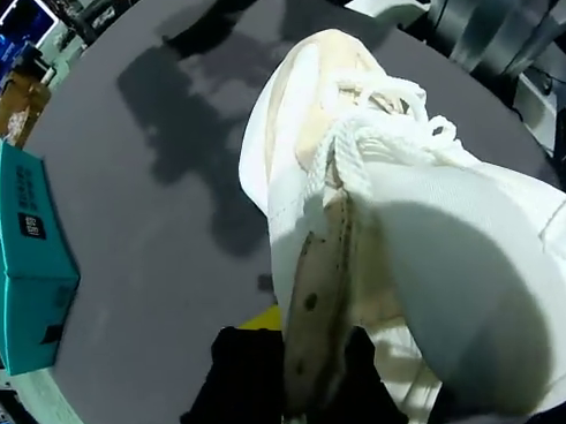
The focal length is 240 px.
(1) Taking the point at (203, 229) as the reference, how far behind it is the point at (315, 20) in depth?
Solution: Roughly 3.9 centimetres.
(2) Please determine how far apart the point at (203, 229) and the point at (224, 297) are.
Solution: I get 7.5 centimetres.
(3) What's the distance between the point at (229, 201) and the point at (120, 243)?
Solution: approx 16.9 centimetres
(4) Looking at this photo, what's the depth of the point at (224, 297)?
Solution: The point at (224, 297) sits about 23.6 centimetres away.
